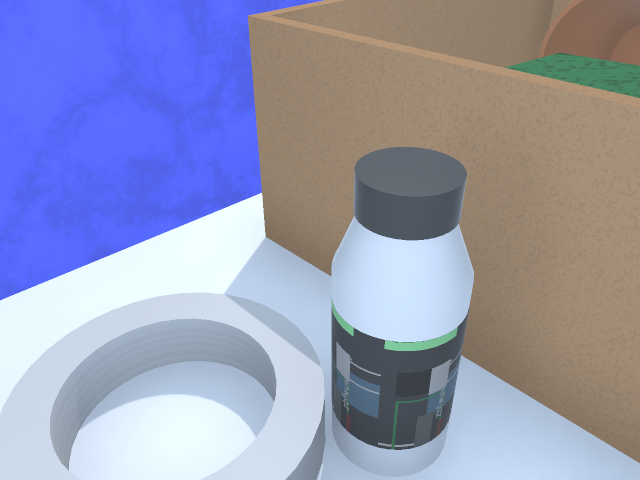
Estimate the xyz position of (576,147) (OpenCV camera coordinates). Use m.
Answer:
(0.077, -0.028, 0.166)

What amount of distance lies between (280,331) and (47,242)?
0.49m

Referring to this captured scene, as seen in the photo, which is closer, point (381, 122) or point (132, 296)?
point (381, 122)

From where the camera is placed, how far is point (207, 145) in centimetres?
70.0

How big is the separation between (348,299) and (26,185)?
20.51 inches

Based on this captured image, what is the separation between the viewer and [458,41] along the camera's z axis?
0.36 metres

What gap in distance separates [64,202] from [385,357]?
540 mm

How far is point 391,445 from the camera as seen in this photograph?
18.1 cm

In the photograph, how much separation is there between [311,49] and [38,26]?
0.41 m

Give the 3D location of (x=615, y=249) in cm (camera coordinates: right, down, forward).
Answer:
(9.0, 0.3, 17.0)

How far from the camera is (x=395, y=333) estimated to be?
0.507ft

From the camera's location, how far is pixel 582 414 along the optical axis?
0.668 feet

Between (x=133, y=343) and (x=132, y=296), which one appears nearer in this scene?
(x=133, y=343)

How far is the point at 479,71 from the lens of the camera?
0.18 meters

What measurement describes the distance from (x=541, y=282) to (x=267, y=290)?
133 mm

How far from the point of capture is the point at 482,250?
0.680 feet

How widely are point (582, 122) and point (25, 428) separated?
0.650 feet

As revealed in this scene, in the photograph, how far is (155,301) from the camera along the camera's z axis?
0.23 metres

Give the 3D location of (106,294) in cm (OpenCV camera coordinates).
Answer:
(-10.6, 2.7, 27.6)

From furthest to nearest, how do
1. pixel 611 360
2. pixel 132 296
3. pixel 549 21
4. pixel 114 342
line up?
pixel 549 21 → pixel 132 296 → pixel 114 342 → pixel 611 360

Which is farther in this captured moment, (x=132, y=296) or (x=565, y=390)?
(x=132, y=296)

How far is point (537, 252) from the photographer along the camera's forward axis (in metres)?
0.19

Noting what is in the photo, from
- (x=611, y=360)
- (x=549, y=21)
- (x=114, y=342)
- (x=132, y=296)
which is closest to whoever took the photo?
(x=611, y=360)
